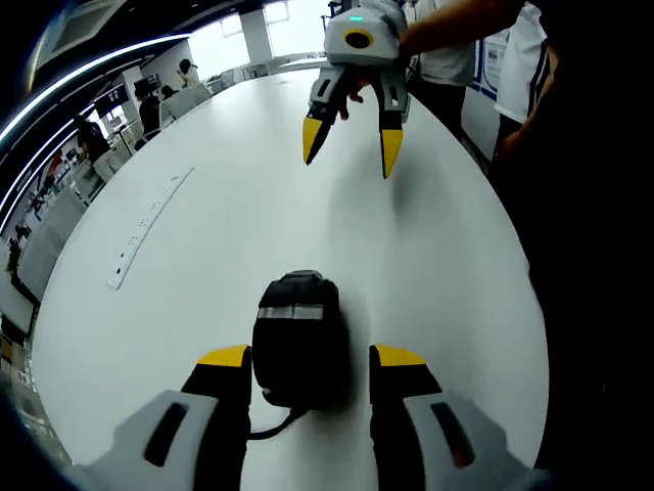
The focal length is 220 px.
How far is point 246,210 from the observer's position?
10.62 inches

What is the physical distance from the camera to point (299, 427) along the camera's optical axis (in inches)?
4.82

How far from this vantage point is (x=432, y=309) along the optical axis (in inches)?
6.65

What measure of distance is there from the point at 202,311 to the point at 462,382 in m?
0.250

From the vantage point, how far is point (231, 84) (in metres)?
3.837

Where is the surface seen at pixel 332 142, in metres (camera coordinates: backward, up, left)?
(-0.360, 0.191, -0.022)

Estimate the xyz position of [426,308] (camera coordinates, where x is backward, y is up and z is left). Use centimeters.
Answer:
(-17.0, -5.4, -9.4)

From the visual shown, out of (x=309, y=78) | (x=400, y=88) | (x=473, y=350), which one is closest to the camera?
(x=473, y=350)

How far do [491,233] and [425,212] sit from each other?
95 millimetres

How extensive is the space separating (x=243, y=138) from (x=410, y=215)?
402mm

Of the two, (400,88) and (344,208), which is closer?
(400,88)

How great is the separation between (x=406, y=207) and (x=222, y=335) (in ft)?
0.803

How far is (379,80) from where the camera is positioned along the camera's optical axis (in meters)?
0.176

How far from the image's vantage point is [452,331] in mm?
154

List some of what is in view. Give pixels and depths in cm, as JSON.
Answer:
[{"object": "tape measure", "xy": [298, 339], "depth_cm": 8.8}]

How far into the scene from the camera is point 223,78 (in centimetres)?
365.3

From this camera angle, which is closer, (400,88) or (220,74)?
(400,88)

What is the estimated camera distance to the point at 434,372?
0.136 metres
